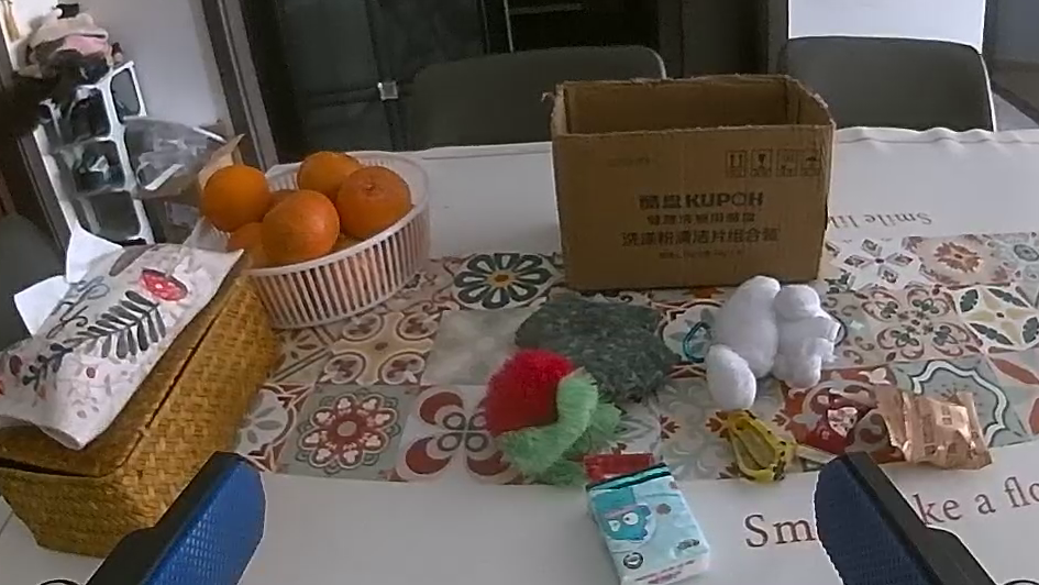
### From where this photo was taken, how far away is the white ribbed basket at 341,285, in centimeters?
Around 59.1 centimeters.

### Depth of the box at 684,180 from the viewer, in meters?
Around 0.538 meters.

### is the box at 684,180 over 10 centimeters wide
Yes.

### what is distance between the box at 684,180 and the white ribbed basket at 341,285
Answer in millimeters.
Around 312 millimeters.

